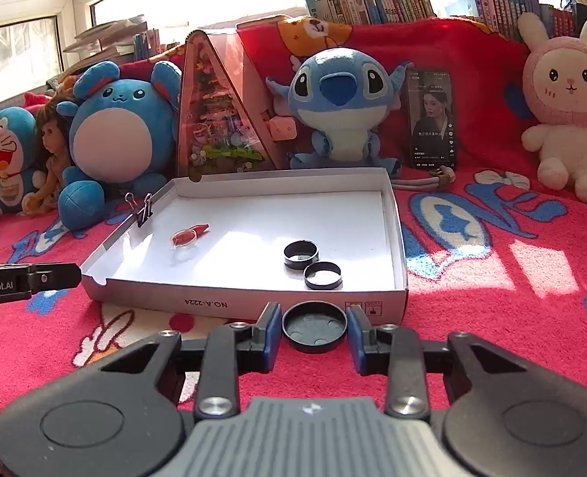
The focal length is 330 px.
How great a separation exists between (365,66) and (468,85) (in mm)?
191

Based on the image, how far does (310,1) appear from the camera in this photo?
47.0cm

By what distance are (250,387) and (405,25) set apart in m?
0.56

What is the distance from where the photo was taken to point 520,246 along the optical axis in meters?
0.28

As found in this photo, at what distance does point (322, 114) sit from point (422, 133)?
0.17 meters

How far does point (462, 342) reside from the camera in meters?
0.08

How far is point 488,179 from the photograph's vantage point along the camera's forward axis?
413 millimetres

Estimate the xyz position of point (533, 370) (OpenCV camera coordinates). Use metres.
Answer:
(0.055, 0.032, 0.057)

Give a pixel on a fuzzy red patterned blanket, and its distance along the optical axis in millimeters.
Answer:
(517, 326), 205 millimeters

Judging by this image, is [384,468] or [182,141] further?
[182,141]

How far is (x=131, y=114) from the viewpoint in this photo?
0.45 metres

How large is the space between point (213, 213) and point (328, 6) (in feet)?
1.39

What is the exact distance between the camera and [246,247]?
0.34 metres

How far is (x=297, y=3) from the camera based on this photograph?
633 mm

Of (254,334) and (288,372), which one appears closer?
(254,334)

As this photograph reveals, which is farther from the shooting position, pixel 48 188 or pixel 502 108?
pixel 48 188

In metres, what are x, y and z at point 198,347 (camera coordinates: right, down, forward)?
(-0.028, 0.031, 0.089)

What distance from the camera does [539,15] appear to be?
0.36m
